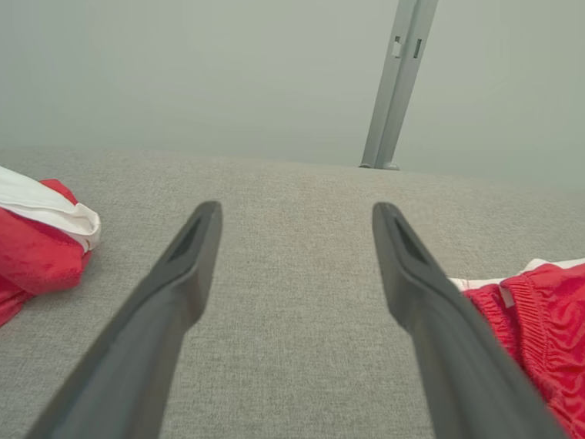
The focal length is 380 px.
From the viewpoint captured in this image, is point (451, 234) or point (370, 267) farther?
point (451, 234)

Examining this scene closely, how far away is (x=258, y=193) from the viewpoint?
36.7 cm

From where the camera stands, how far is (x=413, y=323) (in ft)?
0.27

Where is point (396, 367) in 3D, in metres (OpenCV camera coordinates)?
(0.066, 0.093, 0.243)

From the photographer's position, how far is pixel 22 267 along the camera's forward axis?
208 millimetres

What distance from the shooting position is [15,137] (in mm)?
653

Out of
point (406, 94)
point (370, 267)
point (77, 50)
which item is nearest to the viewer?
point (370, 267)

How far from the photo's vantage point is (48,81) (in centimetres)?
60.7

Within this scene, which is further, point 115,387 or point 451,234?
point 451,234

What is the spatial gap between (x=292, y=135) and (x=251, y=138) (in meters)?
0.08

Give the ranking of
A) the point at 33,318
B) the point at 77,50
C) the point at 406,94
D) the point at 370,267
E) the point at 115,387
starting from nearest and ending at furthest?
the point at 115,387 → the point at 33,318 → the point at 370,267 → the point at 77,50 → the point at 406,94

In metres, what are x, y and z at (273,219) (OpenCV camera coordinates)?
(-0.016, 0.000, 0.337)

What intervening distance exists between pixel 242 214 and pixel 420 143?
1.750 feet

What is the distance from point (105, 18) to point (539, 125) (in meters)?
0.84

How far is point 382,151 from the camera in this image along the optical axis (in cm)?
74.3

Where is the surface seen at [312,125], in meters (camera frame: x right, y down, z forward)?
(0.040, -0.178, 0.701)

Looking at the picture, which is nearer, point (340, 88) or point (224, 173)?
point (224, 173)

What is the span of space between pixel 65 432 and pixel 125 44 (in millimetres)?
669

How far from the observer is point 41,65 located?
1.945 feet

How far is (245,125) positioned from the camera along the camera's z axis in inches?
27.03

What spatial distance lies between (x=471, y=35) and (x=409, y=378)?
2.106ft

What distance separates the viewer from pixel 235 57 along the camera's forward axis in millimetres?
621

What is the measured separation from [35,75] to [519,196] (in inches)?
29.76
